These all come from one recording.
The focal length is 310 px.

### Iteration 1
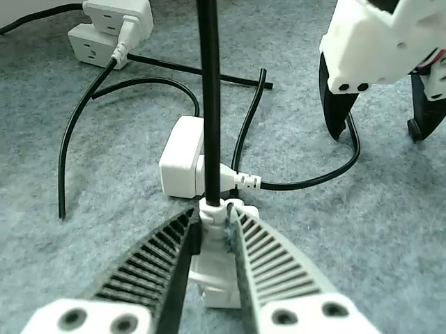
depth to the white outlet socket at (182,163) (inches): 7

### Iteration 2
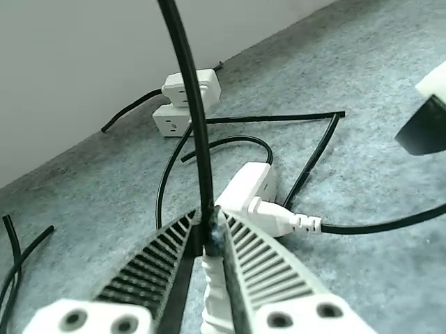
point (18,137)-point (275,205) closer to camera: point (275,205)

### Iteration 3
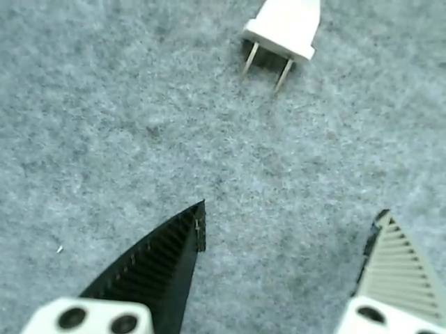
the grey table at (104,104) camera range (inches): 5
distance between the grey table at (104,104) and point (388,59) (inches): 4

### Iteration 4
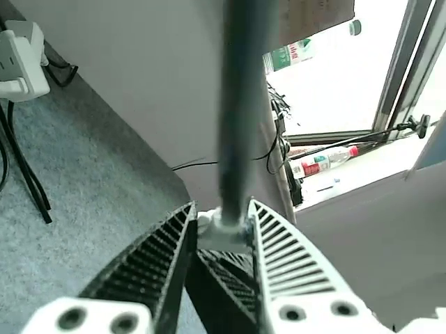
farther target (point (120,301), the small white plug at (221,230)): small white plug at (221,230)

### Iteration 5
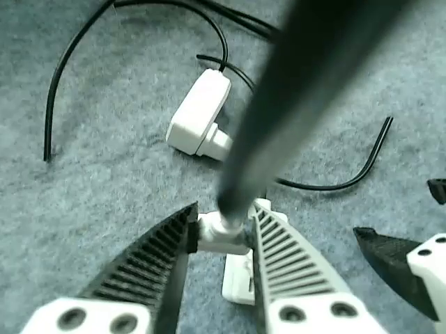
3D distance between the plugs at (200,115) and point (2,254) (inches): 5
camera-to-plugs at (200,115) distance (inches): 7

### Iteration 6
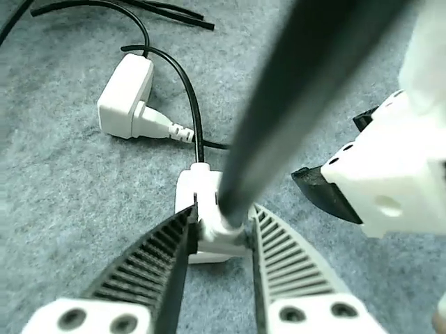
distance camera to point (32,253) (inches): 6
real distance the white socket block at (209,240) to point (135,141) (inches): 4
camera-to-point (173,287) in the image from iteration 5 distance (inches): 4
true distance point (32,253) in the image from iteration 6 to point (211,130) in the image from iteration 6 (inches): 5
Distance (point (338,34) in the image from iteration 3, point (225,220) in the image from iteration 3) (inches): 3
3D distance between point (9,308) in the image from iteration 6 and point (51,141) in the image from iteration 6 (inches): 4
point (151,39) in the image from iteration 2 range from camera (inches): 16
